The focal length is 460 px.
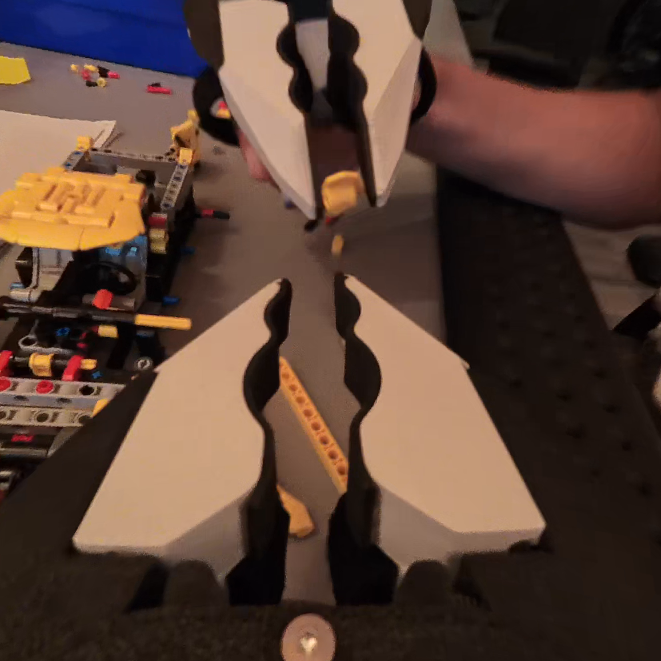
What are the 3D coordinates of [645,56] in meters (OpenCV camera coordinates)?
(2.279, -1.993, 3.376)

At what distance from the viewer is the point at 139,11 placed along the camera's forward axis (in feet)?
1.532

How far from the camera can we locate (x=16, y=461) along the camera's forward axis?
16.2 centimetres

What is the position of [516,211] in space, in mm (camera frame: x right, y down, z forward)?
(143, -92, 358)

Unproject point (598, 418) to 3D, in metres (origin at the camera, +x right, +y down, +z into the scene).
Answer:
(0.126, 0.041, 0.222)

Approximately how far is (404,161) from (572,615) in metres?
0.430

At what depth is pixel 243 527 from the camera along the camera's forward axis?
2.73 inches

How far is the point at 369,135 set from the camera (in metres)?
0.131

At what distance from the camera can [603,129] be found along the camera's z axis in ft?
1.070

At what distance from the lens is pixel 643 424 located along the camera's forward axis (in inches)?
8.81

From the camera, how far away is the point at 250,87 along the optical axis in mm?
143

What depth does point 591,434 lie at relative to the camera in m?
0.215

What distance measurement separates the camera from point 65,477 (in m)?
0.072
